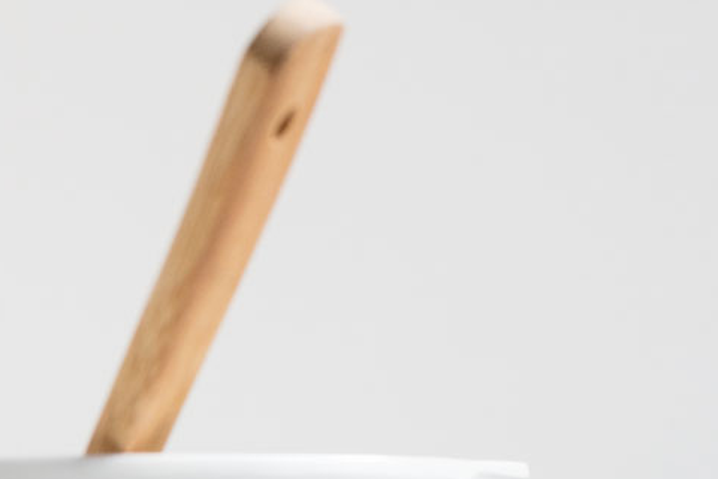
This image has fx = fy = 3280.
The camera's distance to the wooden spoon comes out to 60.5 cm.
